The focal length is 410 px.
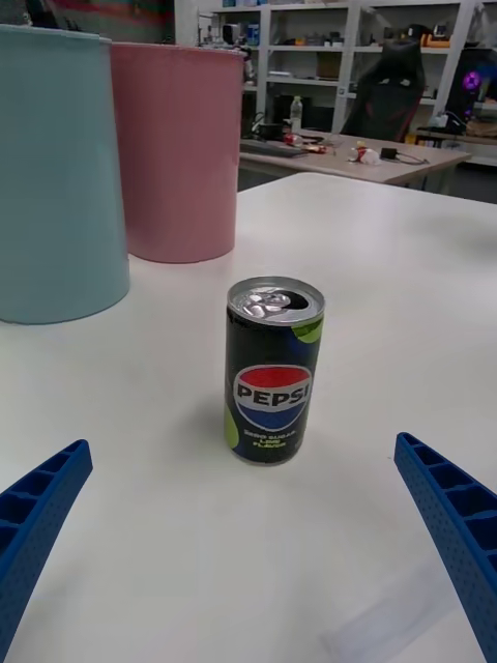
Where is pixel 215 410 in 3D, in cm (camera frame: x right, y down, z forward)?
(-2.1, 5.4, 28.3)

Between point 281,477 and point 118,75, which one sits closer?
point 281,477

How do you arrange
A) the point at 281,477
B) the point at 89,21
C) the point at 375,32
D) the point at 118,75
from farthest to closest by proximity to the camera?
the point at 89,21 > the point at 375,32 > the point at 118,75 > the point at 281,477

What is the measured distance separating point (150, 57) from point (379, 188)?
648 millimetres

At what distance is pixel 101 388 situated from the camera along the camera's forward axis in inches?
11.76

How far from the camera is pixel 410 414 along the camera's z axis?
29.0 cm

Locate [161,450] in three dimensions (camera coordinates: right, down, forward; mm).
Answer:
(-53, 72, 251)

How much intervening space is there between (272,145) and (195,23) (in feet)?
23.064

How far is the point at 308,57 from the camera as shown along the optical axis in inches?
255.30

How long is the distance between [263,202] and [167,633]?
0.688 m

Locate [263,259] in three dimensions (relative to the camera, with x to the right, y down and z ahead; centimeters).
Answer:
(2.2, -9.5, 52.3)

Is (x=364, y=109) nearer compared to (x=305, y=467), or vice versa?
(x=305, y=467)

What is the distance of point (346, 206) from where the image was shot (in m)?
0.750

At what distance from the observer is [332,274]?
0.492m

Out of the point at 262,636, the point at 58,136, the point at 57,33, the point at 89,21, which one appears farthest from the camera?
the point at 89,21

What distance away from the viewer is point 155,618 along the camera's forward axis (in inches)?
6.80

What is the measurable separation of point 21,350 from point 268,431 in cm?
22.9

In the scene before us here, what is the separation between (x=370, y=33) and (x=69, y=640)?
7606 mm

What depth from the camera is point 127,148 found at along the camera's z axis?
0.434m

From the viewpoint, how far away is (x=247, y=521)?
8.39 inches

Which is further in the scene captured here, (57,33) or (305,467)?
(57,33)

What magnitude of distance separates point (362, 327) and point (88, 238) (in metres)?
0.262

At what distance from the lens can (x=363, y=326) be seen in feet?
1.277
